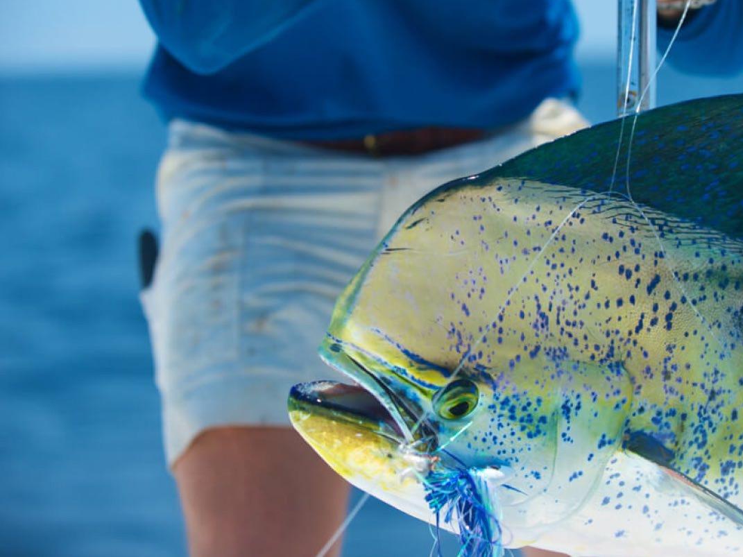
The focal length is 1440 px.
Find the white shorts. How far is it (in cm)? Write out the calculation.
Pixel: (277, 259)
Endpoints: (156, 363), (554, 100)
Size in pixels = √((554 − 156)² + (363 − 100)²) = 477 px
Actual size ≈ 43.5 cm
Distance = focal length × actual size ÷ size in pixels = 1440 × 43.5 ÷ 477 = 131.3 cm
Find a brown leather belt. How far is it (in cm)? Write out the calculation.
Pixel: (405, 141)
Endpoints: (313, 146), (487, 133)
Size in pixels = √((487 − 313)² + (146 − 133)²) = 174 px
Actual size ≈ 16.7 cm
Distance = focal length × actual size ÷ size in pixels = 1440 × 16.7 ÷ 174 = 138.2 cm
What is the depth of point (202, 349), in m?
1.26
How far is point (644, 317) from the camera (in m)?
0.83
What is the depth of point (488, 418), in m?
0.82
